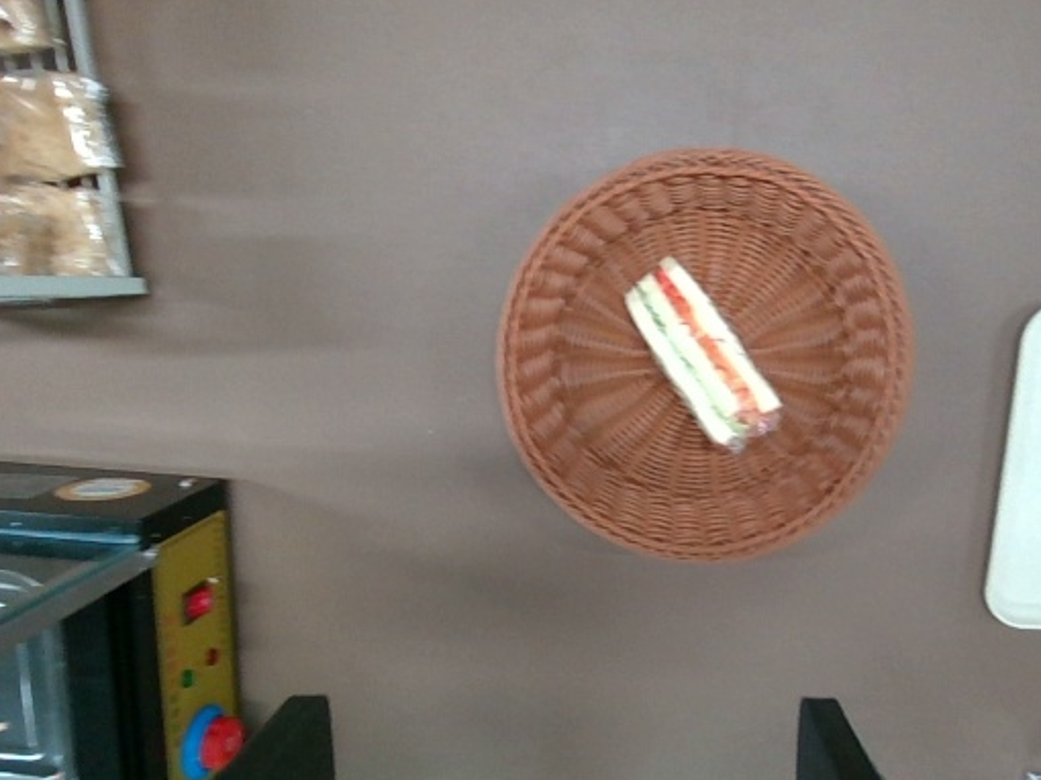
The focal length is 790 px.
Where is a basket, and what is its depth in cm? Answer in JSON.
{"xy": [780, 252], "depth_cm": 58.3}
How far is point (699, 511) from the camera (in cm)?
61.7
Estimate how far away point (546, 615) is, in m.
0.67
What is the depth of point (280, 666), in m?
0.69
